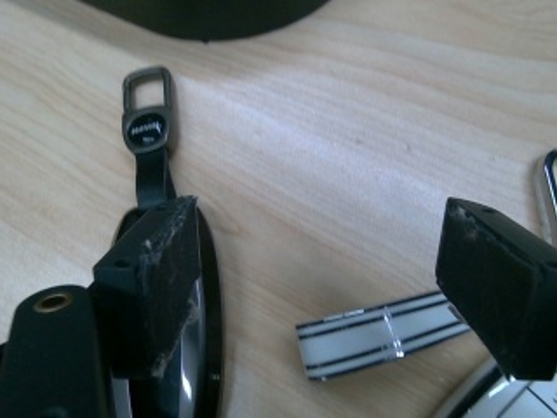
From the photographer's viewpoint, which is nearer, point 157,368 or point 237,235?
point 157,368

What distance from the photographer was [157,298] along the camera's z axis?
72 mm

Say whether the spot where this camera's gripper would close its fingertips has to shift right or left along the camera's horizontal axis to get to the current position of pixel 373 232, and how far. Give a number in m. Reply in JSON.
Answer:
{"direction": "right", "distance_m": 0.024}

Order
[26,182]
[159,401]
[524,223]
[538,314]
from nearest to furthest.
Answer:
[538,314], [159,401], [524,223], [26,182]

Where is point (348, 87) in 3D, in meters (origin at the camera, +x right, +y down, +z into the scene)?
(0.030, -0.052, 0.160)

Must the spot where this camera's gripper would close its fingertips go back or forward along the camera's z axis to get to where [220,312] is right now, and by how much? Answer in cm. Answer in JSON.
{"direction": "forward", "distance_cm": 2.0}

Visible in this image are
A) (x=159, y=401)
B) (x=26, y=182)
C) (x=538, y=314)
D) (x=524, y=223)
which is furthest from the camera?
(x=26, y=182)

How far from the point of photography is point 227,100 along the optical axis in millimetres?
163

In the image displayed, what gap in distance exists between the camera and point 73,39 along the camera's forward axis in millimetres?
178

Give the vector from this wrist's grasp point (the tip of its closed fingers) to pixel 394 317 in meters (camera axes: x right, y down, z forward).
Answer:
(0.024, 0.025, 0.004)

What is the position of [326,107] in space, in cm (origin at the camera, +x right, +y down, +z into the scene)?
(2.0, -4.3, 15.9)

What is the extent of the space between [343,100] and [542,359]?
0.119m

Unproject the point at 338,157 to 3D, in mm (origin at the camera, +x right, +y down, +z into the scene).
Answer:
(24, -21, 152)

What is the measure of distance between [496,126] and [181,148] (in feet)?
0.425

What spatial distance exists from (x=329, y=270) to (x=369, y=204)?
0.030 m

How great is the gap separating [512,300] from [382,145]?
0.092 meters

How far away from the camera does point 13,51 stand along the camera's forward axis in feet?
0.586

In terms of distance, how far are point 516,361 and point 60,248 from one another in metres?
0.155

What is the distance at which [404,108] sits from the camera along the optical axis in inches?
6.14

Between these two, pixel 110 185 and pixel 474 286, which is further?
pixel 110 185

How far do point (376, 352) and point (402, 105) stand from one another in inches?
3.92

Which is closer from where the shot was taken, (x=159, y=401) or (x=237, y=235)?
(x=159, y=401)

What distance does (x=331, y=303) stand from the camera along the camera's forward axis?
0.137 meters

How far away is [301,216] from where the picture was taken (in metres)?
0.147

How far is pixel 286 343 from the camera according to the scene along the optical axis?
0.135 metres

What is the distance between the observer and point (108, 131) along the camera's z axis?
0.163 meters

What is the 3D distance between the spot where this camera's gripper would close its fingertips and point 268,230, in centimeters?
3.8
